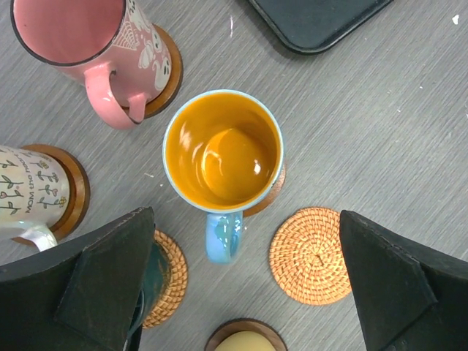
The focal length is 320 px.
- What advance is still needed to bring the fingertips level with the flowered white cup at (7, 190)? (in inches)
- 2.8 inches
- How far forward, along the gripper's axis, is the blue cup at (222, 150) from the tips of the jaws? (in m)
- 0.151 meters
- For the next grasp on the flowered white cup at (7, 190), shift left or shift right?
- left
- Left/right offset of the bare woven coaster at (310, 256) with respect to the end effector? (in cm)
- 6.4 centimeters right
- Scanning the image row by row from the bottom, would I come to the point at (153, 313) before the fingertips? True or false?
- true
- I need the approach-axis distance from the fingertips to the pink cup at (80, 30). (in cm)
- 20.6 centimeters
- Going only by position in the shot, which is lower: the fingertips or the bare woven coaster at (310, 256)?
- the bare woven coaster at (310, 256)
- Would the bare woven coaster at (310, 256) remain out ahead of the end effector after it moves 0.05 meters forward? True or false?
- true
